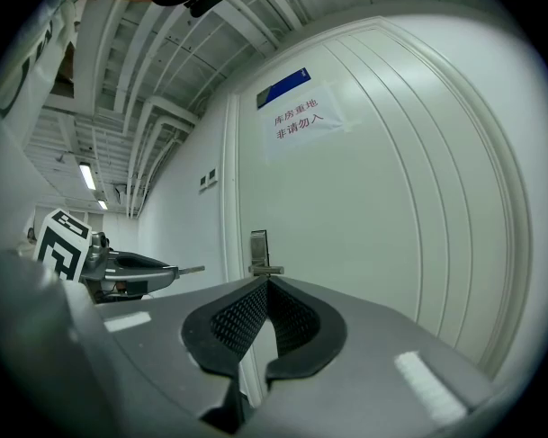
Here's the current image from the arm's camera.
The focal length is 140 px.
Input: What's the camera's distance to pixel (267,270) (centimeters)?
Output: 43.0 centimeters
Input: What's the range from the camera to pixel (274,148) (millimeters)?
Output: 458 millimeters
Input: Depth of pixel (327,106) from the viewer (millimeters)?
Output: 348 millimeters
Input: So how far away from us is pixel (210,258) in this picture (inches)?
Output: 25.6 inches
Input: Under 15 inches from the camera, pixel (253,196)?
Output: no
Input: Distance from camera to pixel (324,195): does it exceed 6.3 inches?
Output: yes
